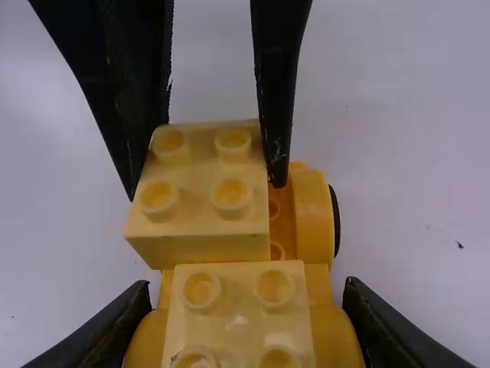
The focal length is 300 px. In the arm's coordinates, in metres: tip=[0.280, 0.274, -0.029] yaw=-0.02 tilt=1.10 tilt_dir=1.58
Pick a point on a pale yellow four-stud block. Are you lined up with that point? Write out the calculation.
Pale yellow four-stud block: at (192, 202)
Going straight down, the gripper lands at: (248, 297)
Offset right in the image: about -0.010 m
Offset up in the image: about 0.011 m
Image right, in the arm's axes = (cos(yaw), sin(yaw)) = (cos(-0.02), sin(-0.02)) = (1.000, -0.020)
Image up, in the arm's axes = (-sin(yaw), cos(yaw)) = (0.020, 1.000)
Move = offset right * image right + offset up * image up = -0.010 * (1.000, -0.020) + 0.011 * (0.020, 1.000) = (-0.010, 0.011) m
Goal = tip + move = (0.280, 0.274) + (-0.010, 0.011) = (0.270, 0.285) m
Length of the move = sqrt((-0.010)^2 + 0.011^2) = 0.015 m
Lined up (within 0.02 m)? 0.015 < 0.02, so yes
